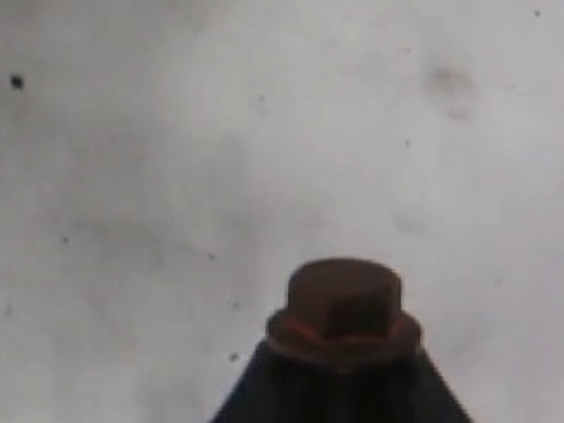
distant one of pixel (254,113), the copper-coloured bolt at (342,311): pixel (254,113)
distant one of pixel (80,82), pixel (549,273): pixel (549,273)
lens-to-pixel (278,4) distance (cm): 14.1
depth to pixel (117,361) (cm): 14.6
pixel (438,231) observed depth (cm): 15.5
